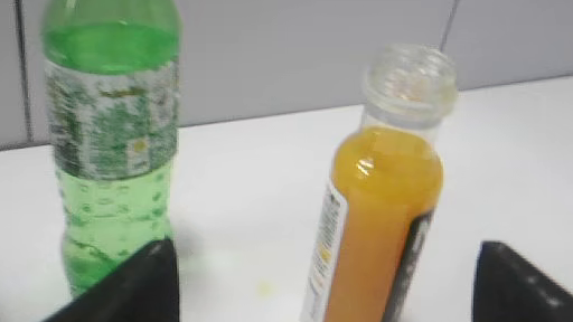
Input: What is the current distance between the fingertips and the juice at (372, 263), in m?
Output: 0.134 meters
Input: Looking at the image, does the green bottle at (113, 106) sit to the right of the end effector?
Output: No
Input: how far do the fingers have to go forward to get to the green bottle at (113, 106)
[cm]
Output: 14.3 centimeters
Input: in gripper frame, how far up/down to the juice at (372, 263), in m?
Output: 0.070 meters down
